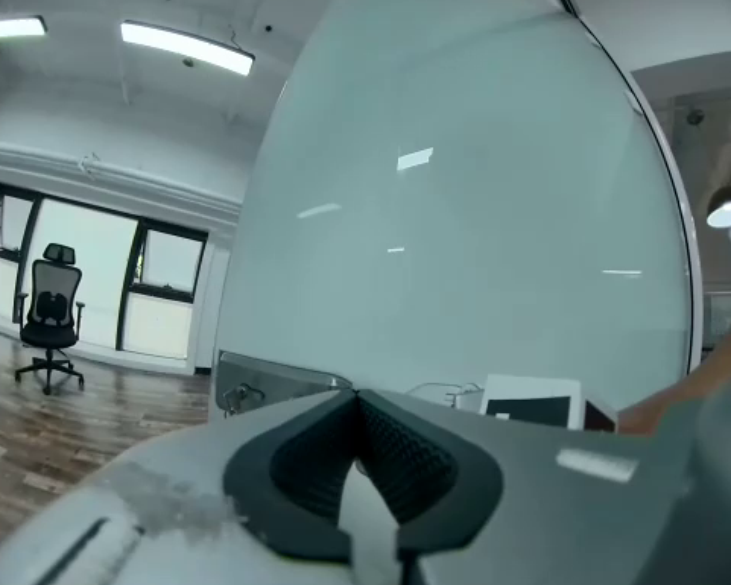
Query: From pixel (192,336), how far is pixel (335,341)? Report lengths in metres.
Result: 2.605 metres.
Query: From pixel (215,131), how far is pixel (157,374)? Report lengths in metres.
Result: 2.836 metres.
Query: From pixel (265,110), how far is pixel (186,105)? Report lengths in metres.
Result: 1.003 metres.
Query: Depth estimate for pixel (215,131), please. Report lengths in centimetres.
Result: 200.4 centimetres.
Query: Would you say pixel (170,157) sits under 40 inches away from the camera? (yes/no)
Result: No.
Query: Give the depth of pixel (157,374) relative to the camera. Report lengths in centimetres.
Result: 177.4 centimetres.
